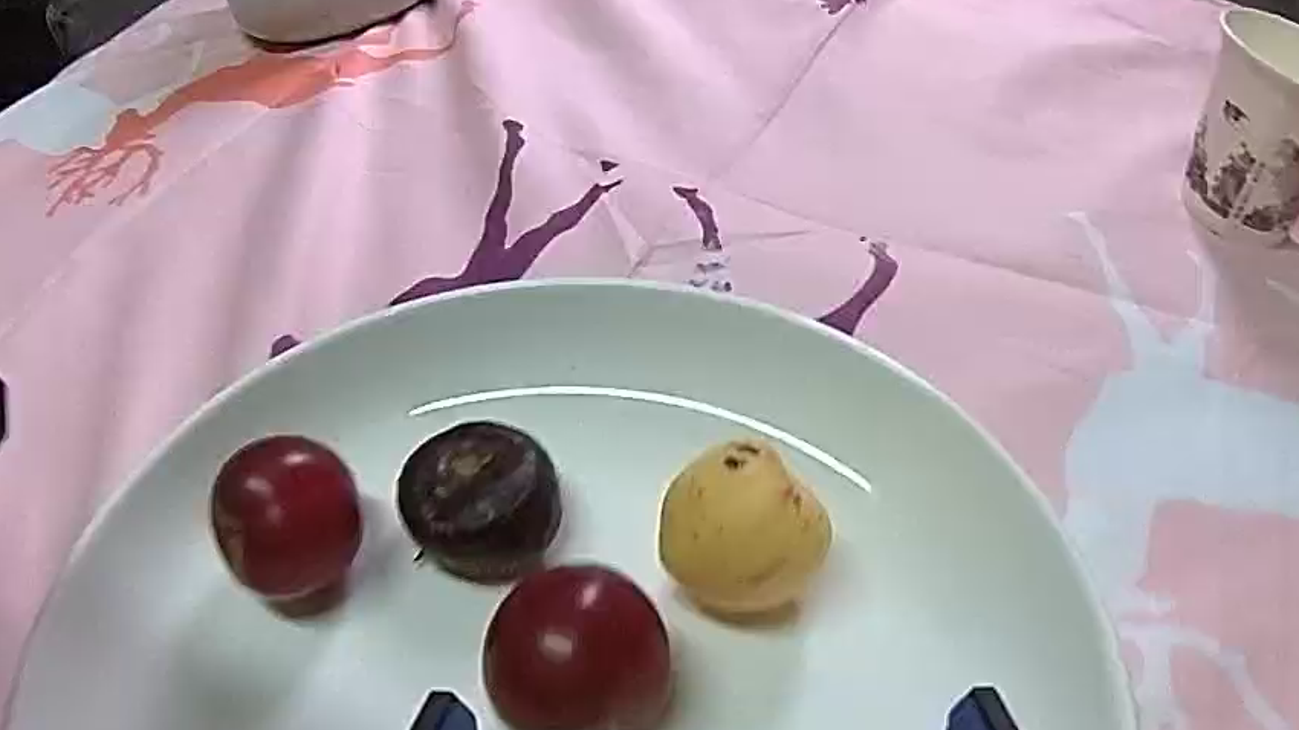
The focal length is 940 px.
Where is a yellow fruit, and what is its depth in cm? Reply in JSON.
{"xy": [743, 529], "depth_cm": 20.0}
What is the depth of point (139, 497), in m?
0.215
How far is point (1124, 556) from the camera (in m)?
0.240
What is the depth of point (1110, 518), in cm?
24.8
